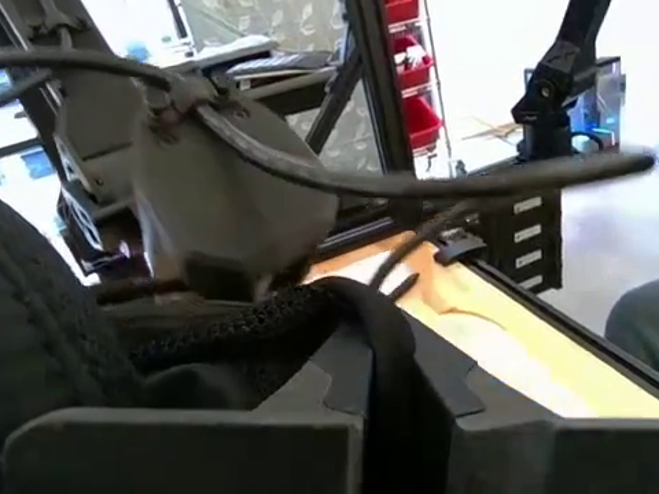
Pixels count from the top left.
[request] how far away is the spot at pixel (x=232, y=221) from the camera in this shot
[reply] 15.7 cm.
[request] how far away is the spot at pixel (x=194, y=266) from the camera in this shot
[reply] 14.8 cm.
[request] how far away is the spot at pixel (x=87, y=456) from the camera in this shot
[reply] 3.5 cm.
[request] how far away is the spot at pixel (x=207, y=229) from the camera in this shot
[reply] 15.3 cm.
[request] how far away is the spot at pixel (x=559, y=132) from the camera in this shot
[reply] 59.9 cm.
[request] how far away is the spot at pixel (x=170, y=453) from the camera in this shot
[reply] 3.5 cm.
